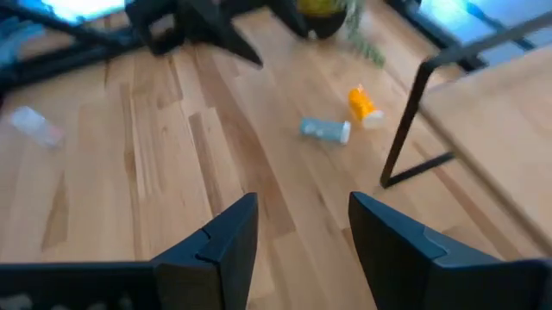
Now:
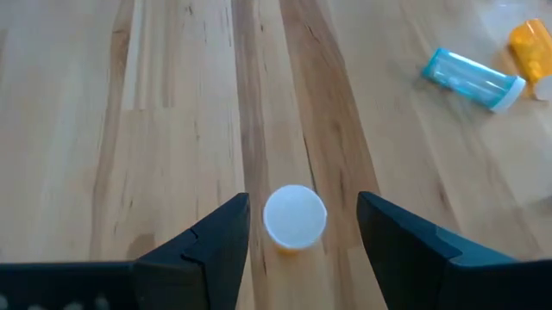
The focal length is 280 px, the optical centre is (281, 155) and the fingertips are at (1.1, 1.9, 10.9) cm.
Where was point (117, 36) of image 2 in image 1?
[129, 156]
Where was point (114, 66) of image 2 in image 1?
[129, 175]
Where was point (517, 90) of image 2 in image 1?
[346, 129]
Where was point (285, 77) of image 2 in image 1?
[226, 157]
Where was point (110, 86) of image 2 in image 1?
[130, 187]
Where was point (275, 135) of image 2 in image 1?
[226, 192]
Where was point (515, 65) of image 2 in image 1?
[355, 112]
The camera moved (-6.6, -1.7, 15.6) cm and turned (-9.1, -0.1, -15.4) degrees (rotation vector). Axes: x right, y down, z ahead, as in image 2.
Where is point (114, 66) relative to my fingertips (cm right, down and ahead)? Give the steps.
Match in image 1: (129, 175)
Lens distortion: small, but there's too little parallax to triangulate reliably
Estimated depth: about 22.3 cm
Right of the camera: about -13.5 cm
Down from the camera: about -7.2 cm
Offset = (right, down, depth) - fingertips = (-13.5, -7.2, 22.3) - (1.1, 1.9, 10.9) = (-14.6, -9.1, 11.4) cm
Would the fingertips close on that exact spot? no
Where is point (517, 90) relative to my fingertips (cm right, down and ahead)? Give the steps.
Match in image 1: (346, 129)
Lens distortion: small
Without the rotation = (346, 129) rotated by (9.1, 0.1, 15.4) degrees = (359, 103)
Shift in x = 359 - 517 = -158 px
Pixels from centre = 359 - 281 = 78 px
Depth = (focal length * move right - pixels from centre * move ahead) / shift = (280 * (-6.6) - 78 * 15.6) / (-158) = (-1848 - 1216.8) / (-158) = -3064.8 / (-158) = 19.4 cm
Right of the camera: about 16.6 cm
Down from the camera: about -4.6 cm
Offset = (right, down, depth) - fingertips = (16.6, -4.6, 19.4) - (1.1, 1.9, 10.9) = (15.5, -6.5, 8.5) cm
Would the fingertips close on that exact spot? no
